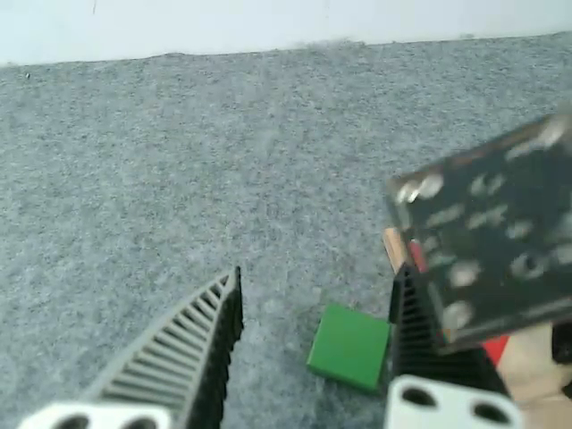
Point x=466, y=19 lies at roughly 32.5 centimetres from the camera.
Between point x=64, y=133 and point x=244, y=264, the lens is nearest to point x=244, y=264.
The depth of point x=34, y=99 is 31.2 centimetres.
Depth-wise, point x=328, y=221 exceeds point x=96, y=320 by 3.5 centimetres.
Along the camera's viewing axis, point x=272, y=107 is 29.6 centimetres out.
